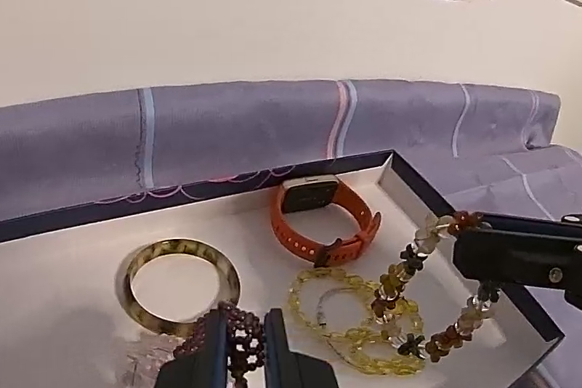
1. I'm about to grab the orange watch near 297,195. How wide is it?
Something like 6.7 centimetres.
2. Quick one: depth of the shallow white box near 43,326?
It's roughly 20.4 centimetres from the lens.
